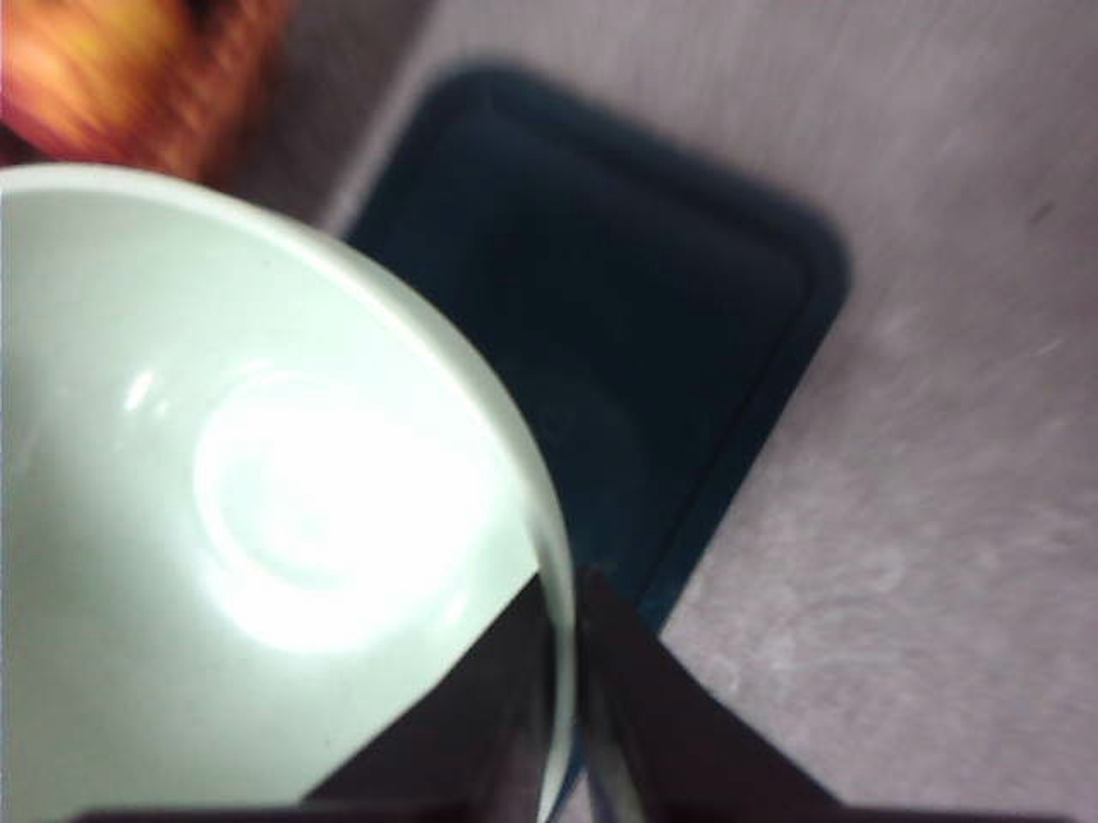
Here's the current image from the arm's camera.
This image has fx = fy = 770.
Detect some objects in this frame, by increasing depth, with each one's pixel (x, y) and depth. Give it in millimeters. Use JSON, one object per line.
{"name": "red yellow fruit", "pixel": [81, 79], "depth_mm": 218}
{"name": "brown woven basket", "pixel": [203, 119], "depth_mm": 244}
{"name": "dark blue tray", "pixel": [651, 311], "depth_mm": 252}

